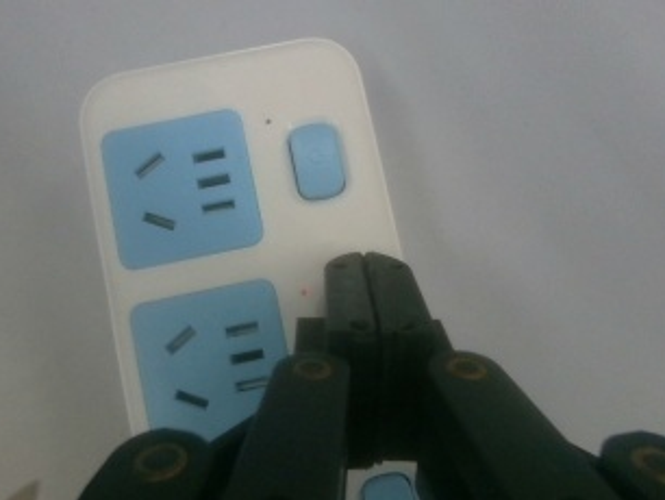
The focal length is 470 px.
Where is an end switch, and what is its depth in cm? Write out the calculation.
Location: (318, 161)
Edge pixels: (310, 125), (326, 197)
Apparent size = √((326 - 310)² + (197 - 125)²) = 74 px
Real size ≈ 1.8 cm
Depth = focal length × real size / apparent size = 470 × 1.8 / 74 = 11.4 cm
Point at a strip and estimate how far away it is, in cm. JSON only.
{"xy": [187, 107], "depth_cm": 11.4}
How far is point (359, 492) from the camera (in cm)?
10.7
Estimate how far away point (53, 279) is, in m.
0.14
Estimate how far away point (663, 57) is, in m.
0.15
